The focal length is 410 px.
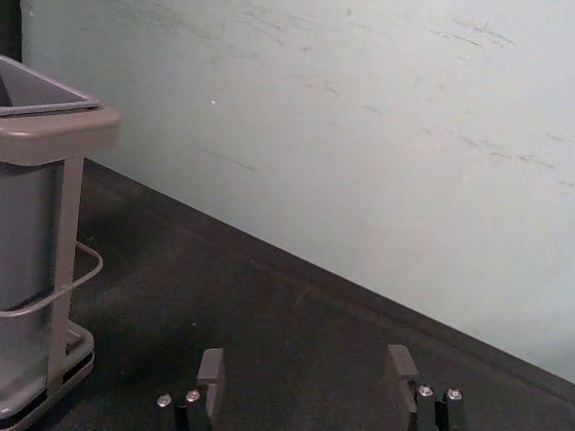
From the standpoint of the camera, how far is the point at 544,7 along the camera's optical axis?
0.539 meters

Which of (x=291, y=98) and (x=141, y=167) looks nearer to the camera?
(x=291, y=98)

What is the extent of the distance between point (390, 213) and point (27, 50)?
78.3 centimetres

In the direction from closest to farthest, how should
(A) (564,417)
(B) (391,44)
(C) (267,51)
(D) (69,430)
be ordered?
(D) (69,430), (A) (564,417), (B) (391,44), (C) (267,51)

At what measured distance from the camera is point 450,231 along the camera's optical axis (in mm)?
688

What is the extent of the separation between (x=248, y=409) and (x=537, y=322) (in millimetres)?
585

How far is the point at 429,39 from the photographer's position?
59.1 centimetres

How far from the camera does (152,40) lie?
71.0cm

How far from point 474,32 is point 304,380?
1.707ft

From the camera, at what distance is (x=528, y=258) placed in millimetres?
666

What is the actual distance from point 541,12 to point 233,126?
0.489 m

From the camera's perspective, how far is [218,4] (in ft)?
2.153

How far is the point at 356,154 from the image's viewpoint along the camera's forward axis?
2.248ft

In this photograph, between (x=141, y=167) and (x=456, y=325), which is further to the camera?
(x=141, y=167)

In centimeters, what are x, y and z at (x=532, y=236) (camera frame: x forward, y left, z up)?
(65.1, -39.1, -3.3)

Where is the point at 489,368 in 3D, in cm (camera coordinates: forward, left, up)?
(47.1, -23.3, -17.7)

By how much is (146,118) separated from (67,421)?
0.595 m

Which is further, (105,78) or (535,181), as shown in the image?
(105,78)

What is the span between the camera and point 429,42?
0.592 m

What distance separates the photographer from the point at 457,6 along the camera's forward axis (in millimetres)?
566

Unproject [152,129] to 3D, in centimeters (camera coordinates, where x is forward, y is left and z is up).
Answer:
(77.9, 26.3, 16.7)

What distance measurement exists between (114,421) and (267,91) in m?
0.539

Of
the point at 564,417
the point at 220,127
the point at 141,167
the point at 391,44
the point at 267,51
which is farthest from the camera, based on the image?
the point at 141,167
